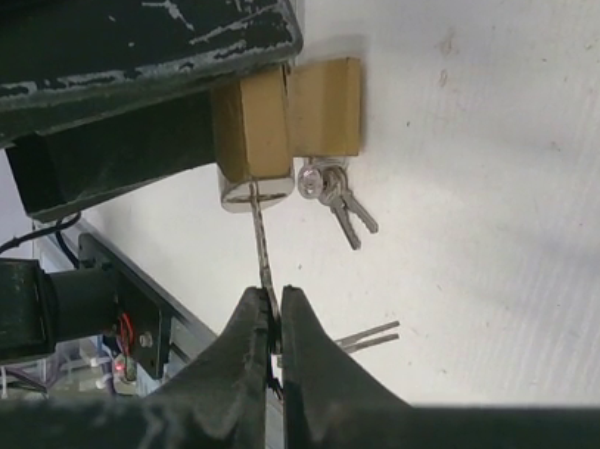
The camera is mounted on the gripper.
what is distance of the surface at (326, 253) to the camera The camera is 11.8 inches from the surface at (326, 253).
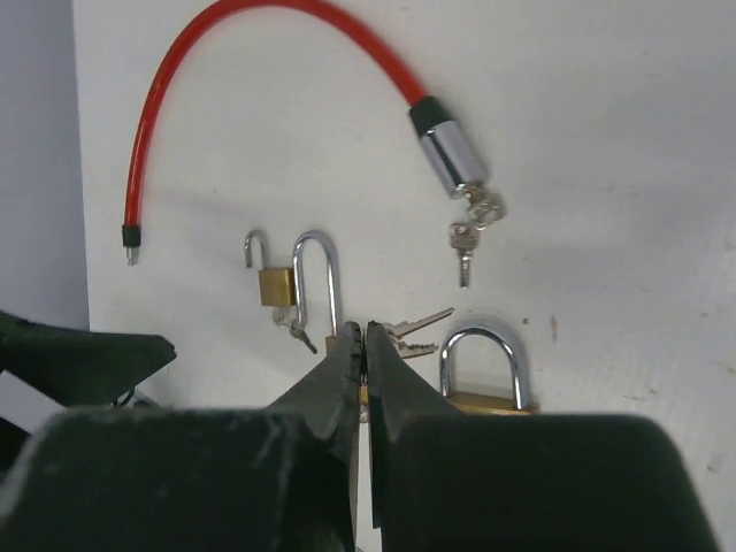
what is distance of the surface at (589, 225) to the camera The camera is 9.3 inches from the surface at (589, 225).
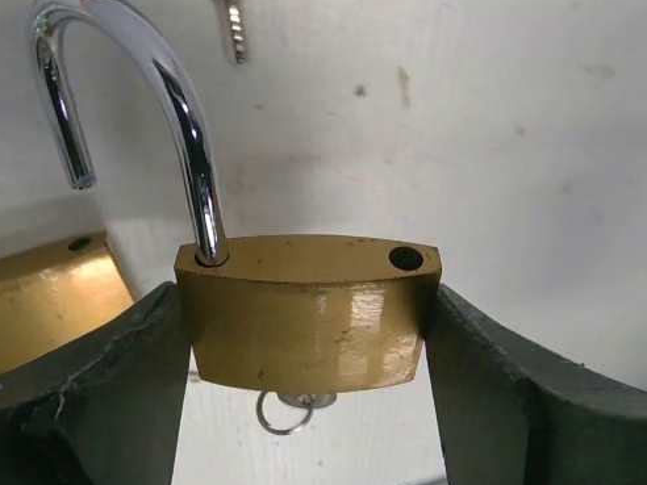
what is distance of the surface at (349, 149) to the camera The camera is 7.3 inches from the surface at (349, 149).
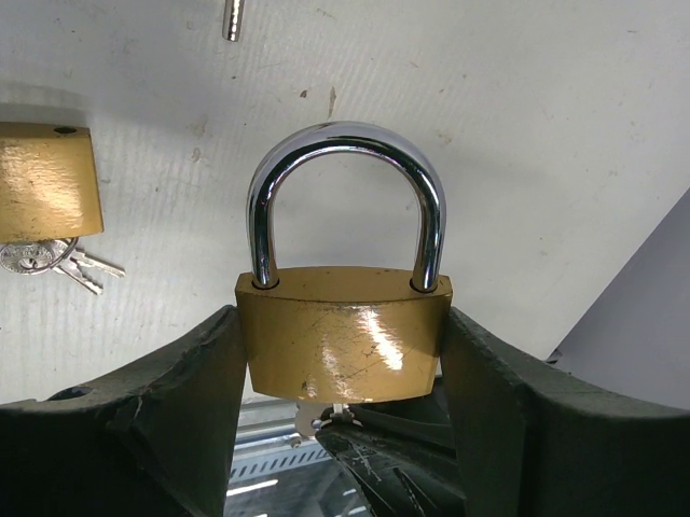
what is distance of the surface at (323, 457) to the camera The camera is 18.2 inches from the surface at (323, 457).
